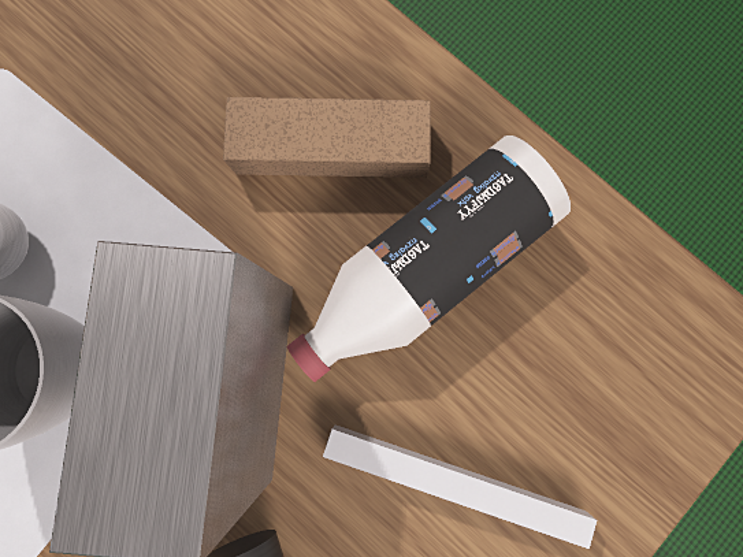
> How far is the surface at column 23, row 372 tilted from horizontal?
Roughly 0°.
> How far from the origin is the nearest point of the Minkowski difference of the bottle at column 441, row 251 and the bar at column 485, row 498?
Roughly 1.3 inches.
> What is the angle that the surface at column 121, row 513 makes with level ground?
Roughly 0°.
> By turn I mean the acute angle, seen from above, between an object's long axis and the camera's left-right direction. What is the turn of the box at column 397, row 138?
Roughly 1°.
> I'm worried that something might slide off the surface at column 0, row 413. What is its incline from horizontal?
Roughly 80°.
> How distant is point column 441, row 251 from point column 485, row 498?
Roughly 6.5 inches.
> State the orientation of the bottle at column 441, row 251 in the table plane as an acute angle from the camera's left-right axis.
Roughly 39°.
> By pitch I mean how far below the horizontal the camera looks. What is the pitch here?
Roughly 84°.
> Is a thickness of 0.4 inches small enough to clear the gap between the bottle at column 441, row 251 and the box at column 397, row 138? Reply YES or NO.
YES.
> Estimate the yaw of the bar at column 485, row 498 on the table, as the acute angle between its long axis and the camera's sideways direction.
Roughly 19°.
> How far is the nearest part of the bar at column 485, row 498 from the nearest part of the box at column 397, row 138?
Roughly 7.0 inches.
